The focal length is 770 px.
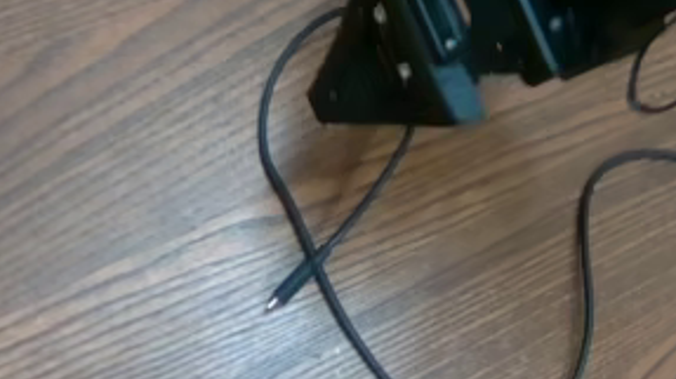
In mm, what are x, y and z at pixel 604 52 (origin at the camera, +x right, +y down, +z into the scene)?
(94, -48, 274)

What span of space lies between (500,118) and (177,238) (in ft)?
0.62

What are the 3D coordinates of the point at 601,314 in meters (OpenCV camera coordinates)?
(0.142, 0.067, 0.406)

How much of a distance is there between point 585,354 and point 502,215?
85 millimetres

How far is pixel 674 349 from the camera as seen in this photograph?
40.8 cm

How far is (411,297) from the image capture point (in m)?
0.39

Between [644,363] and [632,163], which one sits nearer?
[644,363]

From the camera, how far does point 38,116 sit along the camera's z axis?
14.95 inches

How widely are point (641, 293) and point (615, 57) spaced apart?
0.18 meters

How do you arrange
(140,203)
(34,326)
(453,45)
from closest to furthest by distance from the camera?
1. (453,45)
2. (34,326)
3. (140,203)

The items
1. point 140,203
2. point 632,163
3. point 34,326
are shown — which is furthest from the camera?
point 632,163

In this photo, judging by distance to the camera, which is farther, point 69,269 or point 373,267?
point 373,267

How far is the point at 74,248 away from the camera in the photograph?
362mm

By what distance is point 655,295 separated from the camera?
41.7 cm

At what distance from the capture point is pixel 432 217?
40.5 centimetres

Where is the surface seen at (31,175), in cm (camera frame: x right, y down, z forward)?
(-14.7, -0.6, 36.9)

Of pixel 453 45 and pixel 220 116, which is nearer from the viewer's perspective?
pixel 453 45

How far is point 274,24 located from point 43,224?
16.1 cm

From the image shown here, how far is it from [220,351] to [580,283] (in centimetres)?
19.5

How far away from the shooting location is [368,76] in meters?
0.29

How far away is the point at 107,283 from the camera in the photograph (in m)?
0.36

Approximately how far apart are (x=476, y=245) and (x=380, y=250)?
0.05 m

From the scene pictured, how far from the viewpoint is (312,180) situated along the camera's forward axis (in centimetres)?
39.8
